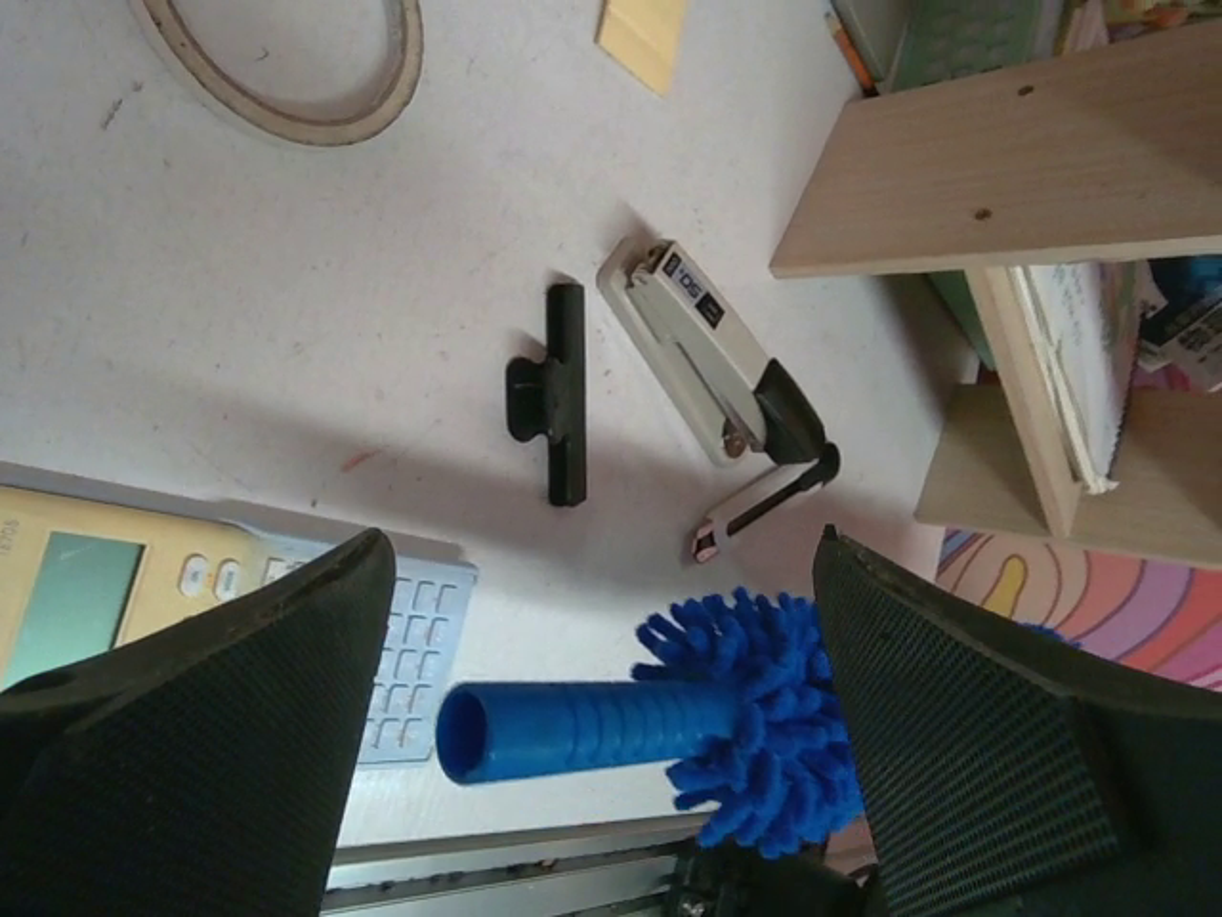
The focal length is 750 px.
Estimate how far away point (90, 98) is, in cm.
20.4
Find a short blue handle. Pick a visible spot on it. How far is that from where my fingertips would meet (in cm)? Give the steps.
Where the fingertips would meet: at (602, 548), depth ≈ 14.9 cm
Short blue handle: at (503, 730), depth ≈ 18.1 cm
Ahead = object depth − fingertip depth = 18.1 − 14.9 = 3.2 cm
Right of the fingertips ≈ -2.4 cm
Down from the fingertips ≈ 4.8 cm
Straight-line distance = √(ahead² + right² + down²) = √(3.2² + (-2.4)² + 4.8²) = 6.2 cm
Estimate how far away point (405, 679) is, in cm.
28.1
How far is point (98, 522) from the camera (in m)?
0.21
